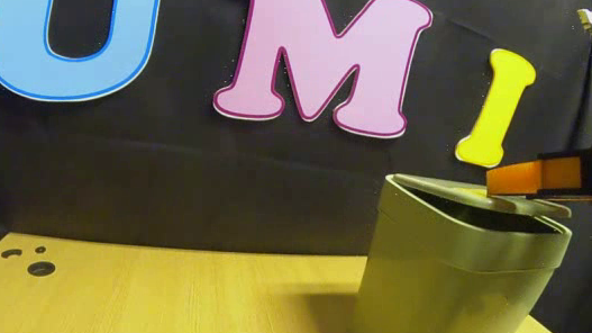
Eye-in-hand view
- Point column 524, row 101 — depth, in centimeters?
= 71
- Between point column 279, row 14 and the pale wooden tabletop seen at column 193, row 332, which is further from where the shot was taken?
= point column 279, row 14
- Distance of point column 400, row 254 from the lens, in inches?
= 16
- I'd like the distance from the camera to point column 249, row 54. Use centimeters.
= 54
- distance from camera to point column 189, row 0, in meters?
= 0.48
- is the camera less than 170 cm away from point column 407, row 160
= yes
